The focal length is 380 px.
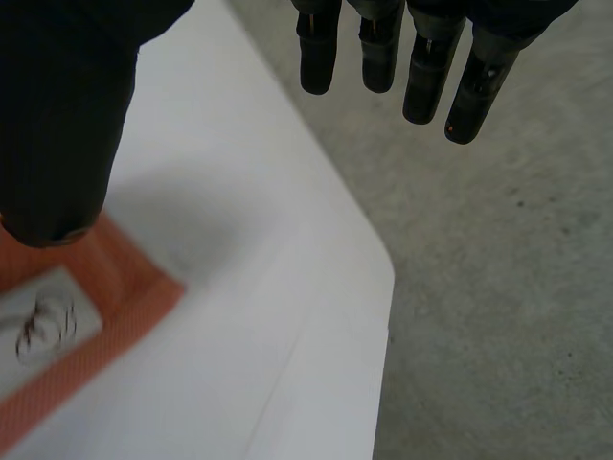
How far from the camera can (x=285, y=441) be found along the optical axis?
25.2 centimetres

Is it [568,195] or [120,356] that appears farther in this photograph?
[568,195]

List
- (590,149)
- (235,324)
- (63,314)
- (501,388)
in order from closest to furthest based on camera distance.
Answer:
1. (63,314)
2. (235,324)
3. (590,149)
4. (501,388)

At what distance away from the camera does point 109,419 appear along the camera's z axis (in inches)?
6.82

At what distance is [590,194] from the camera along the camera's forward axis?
512mm

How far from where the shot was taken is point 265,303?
0.30 metres

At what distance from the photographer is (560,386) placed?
645mm

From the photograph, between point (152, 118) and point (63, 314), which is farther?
point (152, 118)

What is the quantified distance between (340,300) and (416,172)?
0.858 ft

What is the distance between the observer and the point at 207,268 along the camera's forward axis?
26.6 centimetres

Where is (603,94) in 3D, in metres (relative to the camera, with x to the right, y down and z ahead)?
(0.373, -0.164, 0.464)

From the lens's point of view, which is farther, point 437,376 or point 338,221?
point 437,376

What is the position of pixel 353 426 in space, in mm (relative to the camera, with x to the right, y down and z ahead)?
(44, 174, 326)

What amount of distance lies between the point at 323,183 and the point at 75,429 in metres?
0.41

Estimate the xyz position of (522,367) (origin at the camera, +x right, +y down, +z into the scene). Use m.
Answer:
(0.382, 0.245, 0.652)

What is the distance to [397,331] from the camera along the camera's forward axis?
2.282 feet

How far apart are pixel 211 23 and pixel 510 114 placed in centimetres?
40.7

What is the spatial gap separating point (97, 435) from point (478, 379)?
693 mm

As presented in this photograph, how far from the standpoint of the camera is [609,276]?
0.55 m

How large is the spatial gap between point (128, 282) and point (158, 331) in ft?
0.11

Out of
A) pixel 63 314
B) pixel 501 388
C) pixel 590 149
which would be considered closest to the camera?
pixel 63 314

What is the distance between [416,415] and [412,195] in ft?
1.56

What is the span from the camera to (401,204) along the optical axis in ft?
1.96
